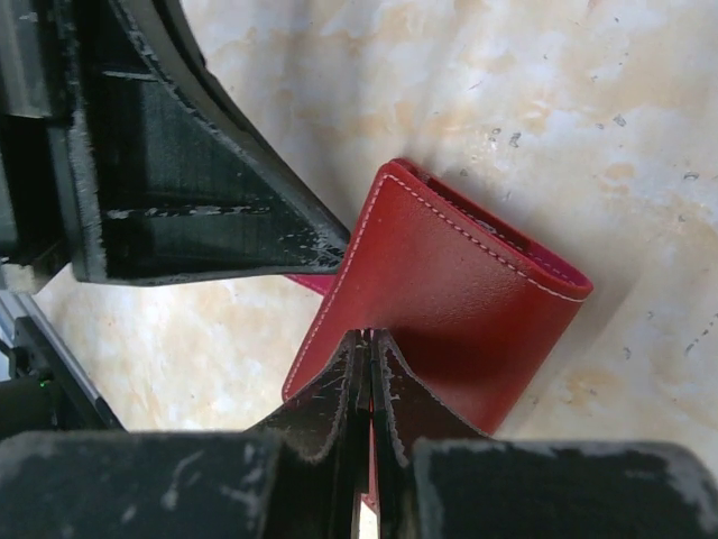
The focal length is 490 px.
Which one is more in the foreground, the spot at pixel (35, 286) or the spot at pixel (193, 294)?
That's the spot at pixel (35, 286).
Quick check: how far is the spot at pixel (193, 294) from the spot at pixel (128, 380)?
roughly 11.3 centimeters
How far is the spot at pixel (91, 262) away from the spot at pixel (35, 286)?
1.7 centimeters or so.
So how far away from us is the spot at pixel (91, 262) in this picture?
Depth: 14.7 centimeters.
